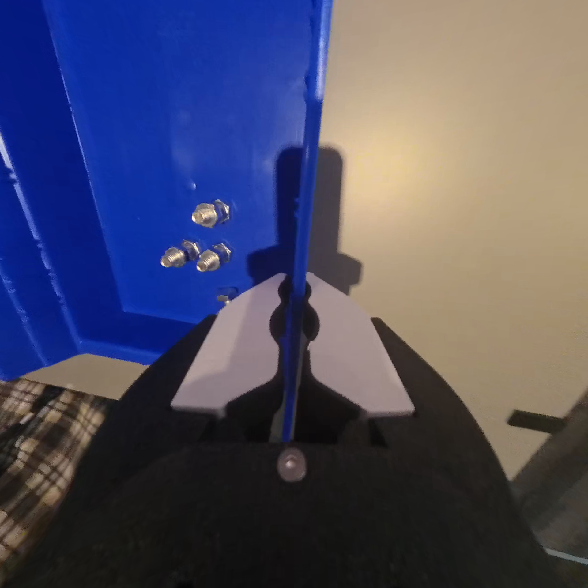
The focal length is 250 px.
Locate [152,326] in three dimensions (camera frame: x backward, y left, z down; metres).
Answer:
(-0.238, 0.137, 0.031)

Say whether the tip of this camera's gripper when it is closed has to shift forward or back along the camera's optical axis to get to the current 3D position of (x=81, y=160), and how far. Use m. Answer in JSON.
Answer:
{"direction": "forward", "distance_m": 0.052}

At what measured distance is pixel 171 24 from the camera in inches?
5.99

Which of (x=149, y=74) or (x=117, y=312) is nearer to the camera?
(x=149, y=74)

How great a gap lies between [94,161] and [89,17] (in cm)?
8.6

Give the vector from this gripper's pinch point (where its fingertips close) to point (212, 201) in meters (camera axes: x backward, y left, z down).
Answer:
(-0.049, 0.064, -0.063)

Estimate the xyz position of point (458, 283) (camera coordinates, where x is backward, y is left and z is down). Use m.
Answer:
(-0.193, -0.128, -0.008)

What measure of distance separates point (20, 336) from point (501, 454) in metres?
0.443

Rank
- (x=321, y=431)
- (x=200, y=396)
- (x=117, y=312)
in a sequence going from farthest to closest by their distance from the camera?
(x=321, y=431) > (x=117, y=312) > (x=200, y=396)

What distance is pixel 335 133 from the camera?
166mm

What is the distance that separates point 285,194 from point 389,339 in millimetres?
135

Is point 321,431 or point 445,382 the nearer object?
point 445,382

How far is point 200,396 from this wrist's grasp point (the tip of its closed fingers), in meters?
0.090

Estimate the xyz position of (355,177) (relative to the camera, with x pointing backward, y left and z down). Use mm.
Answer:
(-175, -44, -83)

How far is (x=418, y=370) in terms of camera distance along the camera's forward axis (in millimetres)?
74

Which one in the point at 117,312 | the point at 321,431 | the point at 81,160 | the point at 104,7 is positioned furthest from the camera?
the point at 321,431

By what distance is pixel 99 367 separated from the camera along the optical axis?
1.020 feet

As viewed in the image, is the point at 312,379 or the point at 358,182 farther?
the point at 358,182

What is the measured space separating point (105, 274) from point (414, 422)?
0.270m

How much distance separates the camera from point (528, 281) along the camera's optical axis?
0.601 feet

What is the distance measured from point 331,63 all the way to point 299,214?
123 mm

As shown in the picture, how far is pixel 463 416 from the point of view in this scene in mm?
62

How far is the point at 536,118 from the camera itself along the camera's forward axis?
14.5 cm

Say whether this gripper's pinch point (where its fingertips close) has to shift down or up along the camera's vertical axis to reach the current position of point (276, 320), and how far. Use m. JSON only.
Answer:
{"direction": "down", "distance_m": 0.020}

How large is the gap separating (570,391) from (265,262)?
286 millimetres

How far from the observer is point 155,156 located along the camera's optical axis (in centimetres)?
18.7

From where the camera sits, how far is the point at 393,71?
0.148 meters
